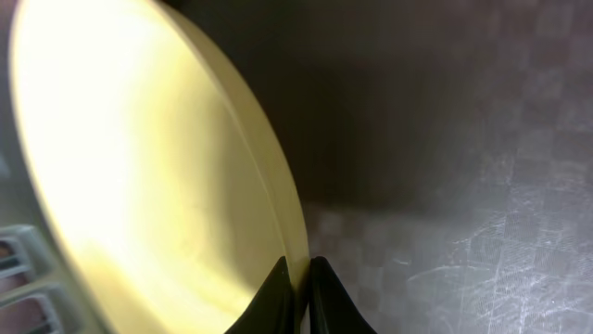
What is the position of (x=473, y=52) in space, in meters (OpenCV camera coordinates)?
(0.079, -0.052, 0.134)

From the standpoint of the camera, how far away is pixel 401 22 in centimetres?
14.4

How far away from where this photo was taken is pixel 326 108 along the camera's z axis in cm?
16.2

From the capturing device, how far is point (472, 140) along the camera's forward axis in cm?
13.7

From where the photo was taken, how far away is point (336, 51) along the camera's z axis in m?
0.16

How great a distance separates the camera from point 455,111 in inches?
5.45

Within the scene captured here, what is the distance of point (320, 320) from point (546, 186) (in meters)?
0.12

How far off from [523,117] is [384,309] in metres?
0.11

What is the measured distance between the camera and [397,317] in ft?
0.51

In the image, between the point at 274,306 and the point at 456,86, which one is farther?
the point at 456,86

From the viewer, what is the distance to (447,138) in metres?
0.14

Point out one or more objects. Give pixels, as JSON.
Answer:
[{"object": "plate", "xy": [148, 159]}]

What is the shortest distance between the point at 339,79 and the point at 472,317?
0.13 m

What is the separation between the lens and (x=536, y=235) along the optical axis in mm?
130

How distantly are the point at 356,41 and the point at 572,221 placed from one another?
0.12 meters

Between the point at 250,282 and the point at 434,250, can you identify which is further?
the point at 434,250

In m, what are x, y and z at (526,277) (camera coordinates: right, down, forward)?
(0.102, 0.049, 0.133)
